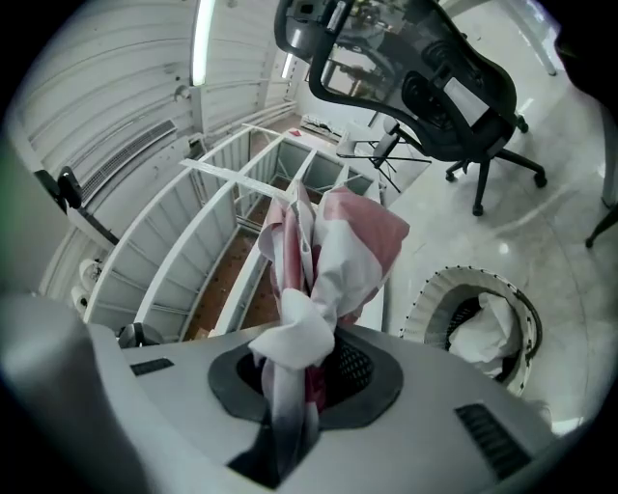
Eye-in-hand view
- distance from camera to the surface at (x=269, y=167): 62.6 in
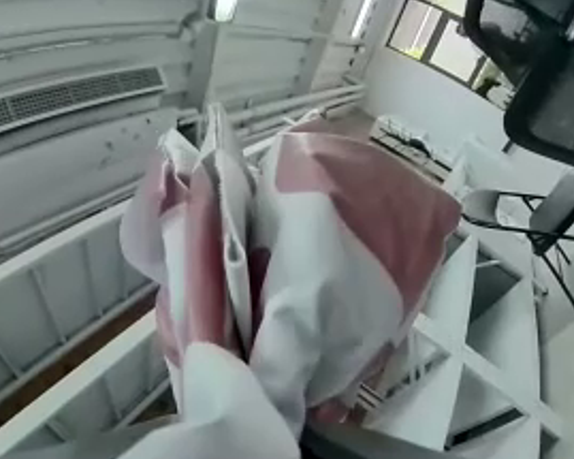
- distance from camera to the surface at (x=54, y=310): 37.6 in
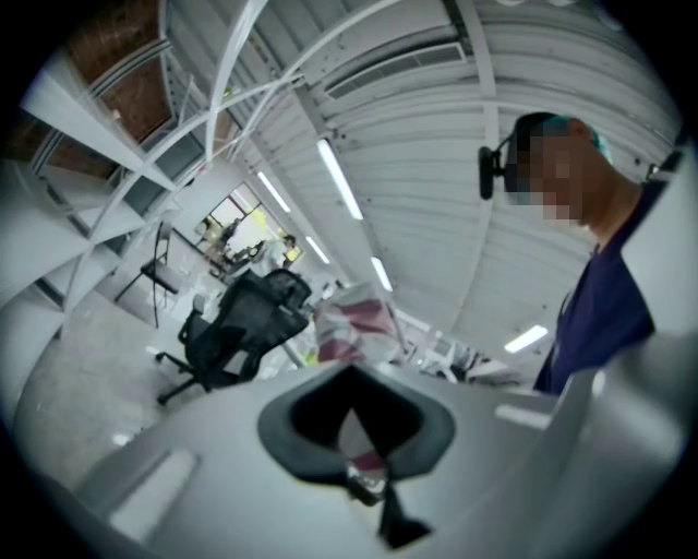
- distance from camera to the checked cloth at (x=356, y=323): 8.8 in
